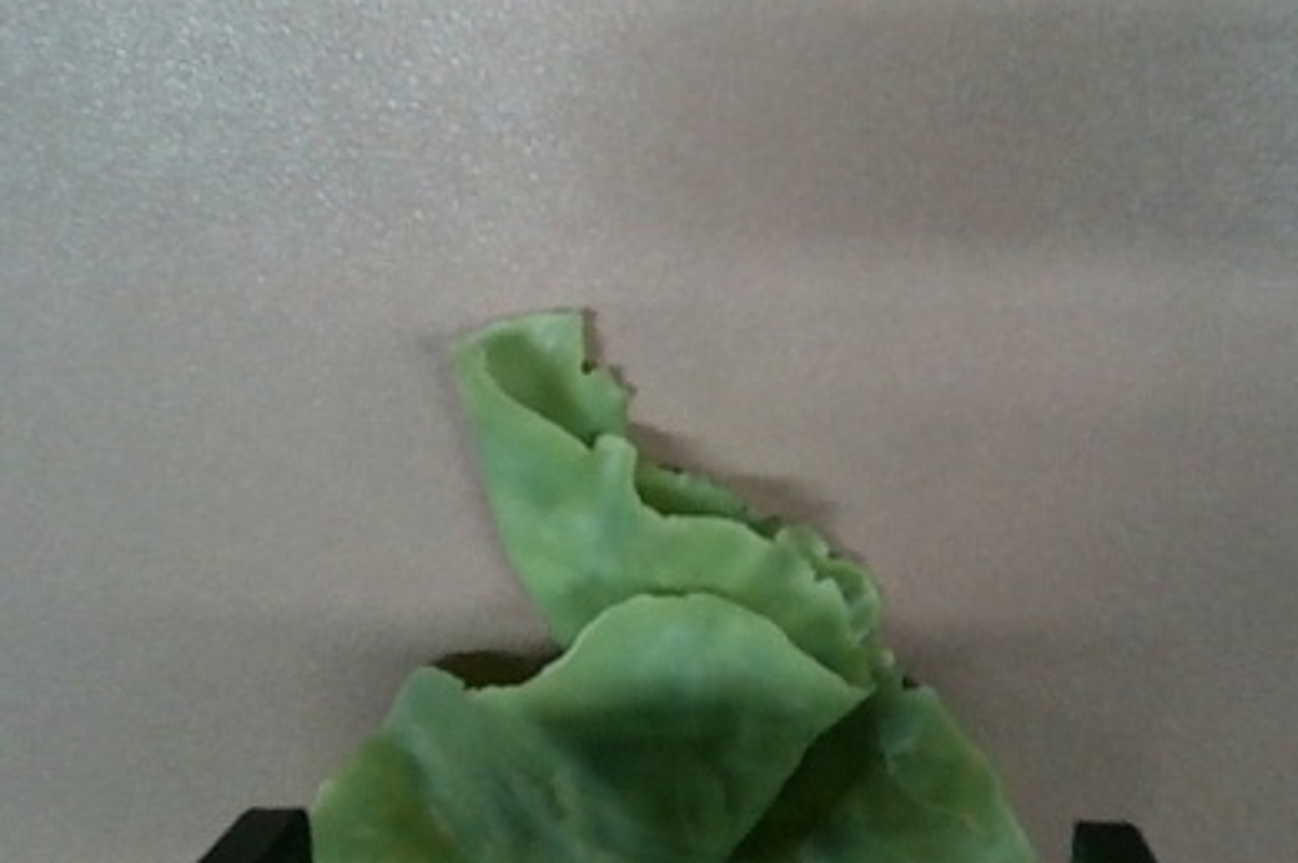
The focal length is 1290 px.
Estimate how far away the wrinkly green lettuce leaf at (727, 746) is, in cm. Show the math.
Actual span ≈ 8.5 cm
Edges: (363, 746), (974, 746)
Apparent span = 974 - 363 = 611 px
Depth = focal length * actual span / apparent span = 1290 * 8.5 / 611 = 17.9 cm
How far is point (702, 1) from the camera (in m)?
0.158
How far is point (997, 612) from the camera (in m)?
0.177
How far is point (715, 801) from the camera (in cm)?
16.6
